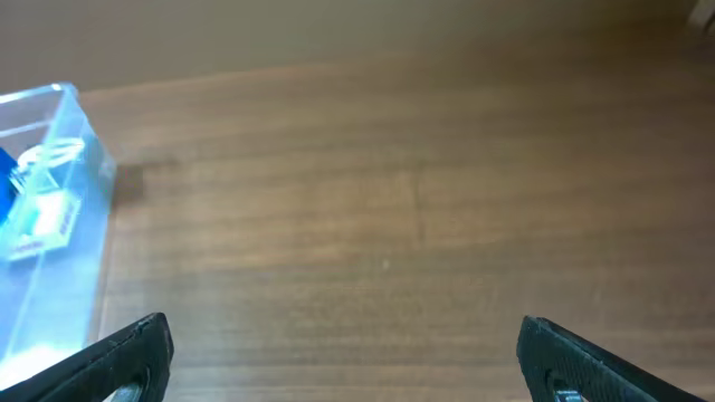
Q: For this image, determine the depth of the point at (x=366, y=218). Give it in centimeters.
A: 33.1 cm
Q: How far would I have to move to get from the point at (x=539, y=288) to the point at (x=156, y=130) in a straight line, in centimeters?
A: 47.4 cm
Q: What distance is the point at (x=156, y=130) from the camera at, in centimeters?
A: 47.4 cm
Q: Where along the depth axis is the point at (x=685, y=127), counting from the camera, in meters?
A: 0.379 m
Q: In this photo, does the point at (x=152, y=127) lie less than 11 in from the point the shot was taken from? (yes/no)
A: No
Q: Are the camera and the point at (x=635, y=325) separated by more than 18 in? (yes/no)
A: No
